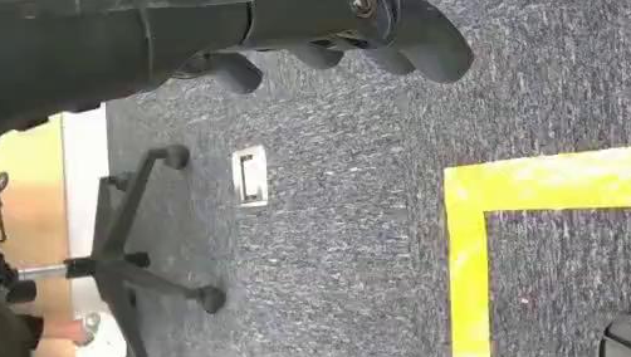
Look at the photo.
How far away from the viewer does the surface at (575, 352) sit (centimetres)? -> 62.1 centimetres
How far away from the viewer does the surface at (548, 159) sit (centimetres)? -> 65.1 centimetres
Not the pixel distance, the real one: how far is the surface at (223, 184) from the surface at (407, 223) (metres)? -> 0.493 metres
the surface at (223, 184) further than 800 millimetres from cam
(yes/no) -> yes
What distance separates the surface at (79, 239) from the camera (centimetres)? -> 168.5 centimetres
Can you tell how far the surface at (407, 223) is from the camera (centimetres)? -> 80.8 centimetres
